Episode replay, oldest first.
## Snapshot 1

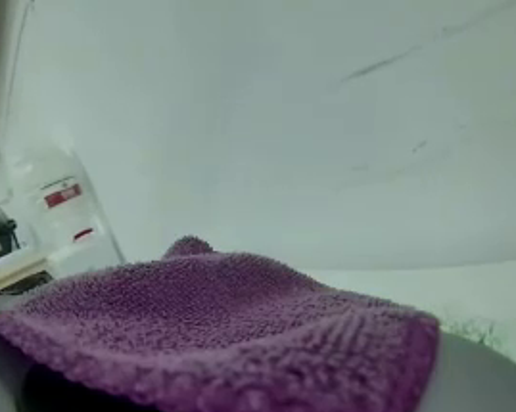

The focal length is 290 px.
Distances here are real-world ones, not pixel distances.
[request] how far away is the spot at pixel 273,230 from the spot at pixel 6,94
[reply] roughly 107.5 inches
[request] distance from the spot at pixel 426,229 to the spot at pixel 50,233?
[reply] 54.2 inches
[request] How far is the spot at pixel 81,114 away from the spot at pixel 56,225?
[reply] That's roughly 20.4 inches.
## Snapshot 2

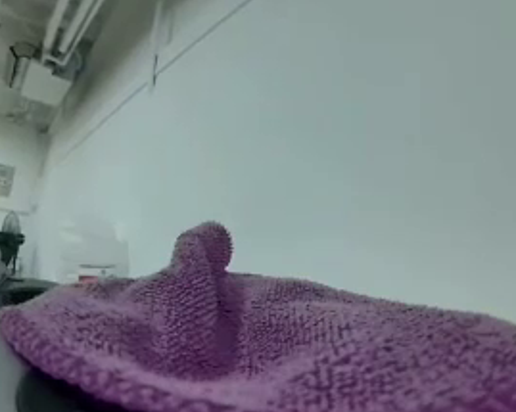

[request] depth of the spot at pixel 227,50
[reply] About 36.8 inches.
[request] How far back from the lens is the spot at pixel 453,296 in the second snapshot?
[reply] Estimated at 17.7 inches.
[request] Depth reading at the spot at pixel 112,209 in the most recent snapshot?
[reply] Maybe 58.8 inches.
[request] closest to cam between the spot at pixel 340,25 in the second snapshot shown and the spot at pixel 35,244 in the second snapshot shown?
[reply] That would be the spot at pixel 340,25 in the second snapshot shown.
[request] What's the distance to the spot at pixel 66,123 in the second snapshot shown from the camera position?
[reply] Somewhere near 120.5 inches.
